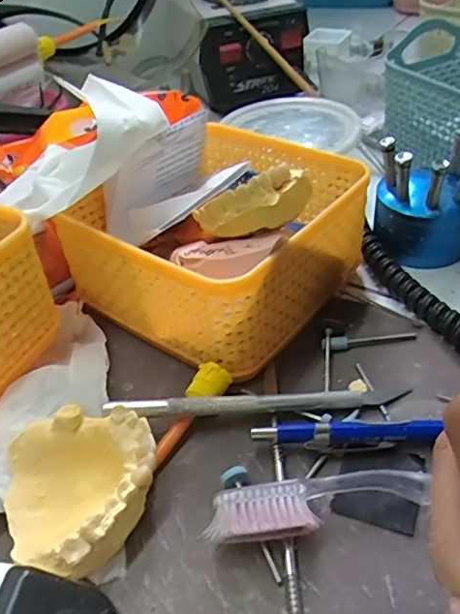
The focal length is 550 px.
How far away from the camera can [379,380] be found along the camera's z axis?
263mm

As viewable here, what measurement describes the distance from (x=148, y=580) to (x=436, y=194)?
23.7 centimetres

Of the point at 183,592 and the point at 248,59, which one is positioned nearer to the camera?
the point at 183,592

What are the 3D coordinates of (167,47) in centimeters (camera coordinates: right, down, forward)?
(-6.5, -26.9, 57.8)

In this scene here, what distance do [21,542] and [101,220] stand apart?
0.180m

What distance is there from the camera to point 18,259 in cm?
24.5

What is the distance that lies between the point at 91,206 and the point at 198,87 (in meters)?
0.266

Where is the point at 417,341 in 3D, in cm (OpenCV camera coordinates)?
(9.7, 1.8, 28.0)

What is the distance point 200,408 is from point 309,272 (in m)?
0.085

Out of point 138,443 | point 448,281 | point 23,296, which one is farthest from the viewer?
point 448,281

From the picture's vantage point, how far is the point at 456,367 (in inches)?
10.53

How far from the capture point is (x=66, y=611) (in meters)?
0.142

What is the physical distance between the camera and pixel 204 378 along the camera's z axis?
0.254 metres

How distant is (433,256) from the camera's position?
1.057ft

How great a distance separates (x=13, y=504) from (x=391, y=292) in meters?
0.217

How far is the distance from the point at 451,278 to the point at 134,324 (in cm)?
18.6

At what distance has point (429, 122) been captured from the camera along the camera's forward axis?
1.144ft

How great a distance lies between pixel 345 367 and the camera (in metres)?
0.270

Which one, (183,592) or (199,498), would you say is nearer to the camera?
(183,592)

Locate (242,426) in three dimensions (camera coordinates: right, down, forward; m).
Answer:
(0.006, 0.054, 0.249)

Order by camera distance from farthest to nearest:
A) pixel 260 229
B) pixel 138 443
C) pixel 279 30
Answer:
pixel 279 30 → pixel 260 229 → pixel 138 443

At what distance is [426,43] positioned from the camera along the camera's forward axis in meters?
0.470

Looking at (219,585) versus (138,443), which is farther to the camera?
(138,443)
